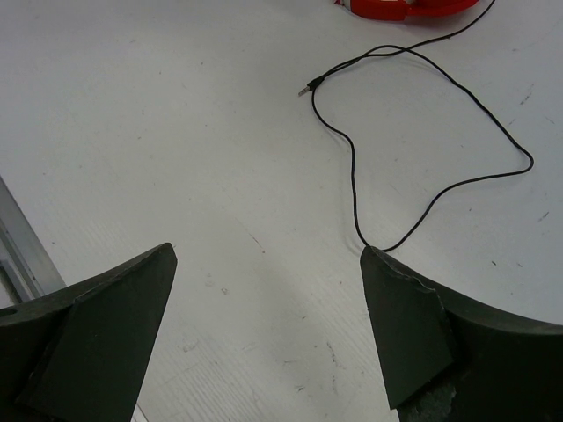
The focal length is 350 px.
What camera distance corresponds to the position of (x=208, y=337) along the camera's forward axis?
0.284m

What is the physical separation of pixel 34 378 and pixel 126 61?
42.4 cm

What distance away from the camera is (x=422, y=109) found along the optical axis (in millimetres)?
359

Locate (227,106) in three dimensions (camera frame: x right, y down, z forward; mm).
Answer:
(-59, -119, 372)

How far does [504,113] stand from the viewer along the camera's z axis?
352mm

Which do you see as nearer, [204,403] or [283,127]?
[204,403]

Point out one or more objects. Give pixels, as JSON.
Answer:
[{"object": "cable", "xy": [352, 176]}, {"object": "headphones", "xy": [387, 7]}]

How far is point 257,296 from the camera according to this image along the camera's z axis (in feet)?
0.967

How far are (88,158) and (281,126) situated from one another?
20.4 cm

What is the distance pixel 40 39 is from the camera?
42.6cm

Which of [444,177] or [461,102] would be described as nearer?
[444,177]

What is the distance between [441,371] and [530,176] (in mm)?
327

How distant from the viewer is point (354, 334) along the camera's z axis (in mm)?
280

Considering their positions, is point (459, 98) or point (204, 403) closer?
point (204, 403)

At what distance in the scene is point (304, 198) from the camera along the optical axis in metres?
0.327

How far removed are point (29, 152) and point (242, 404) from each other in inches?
13.20

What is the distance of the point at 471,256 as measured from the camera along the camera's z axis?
299mm

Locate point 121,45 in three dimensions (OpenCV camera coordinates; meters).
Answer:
(-0.195, -0.209, 0.416)
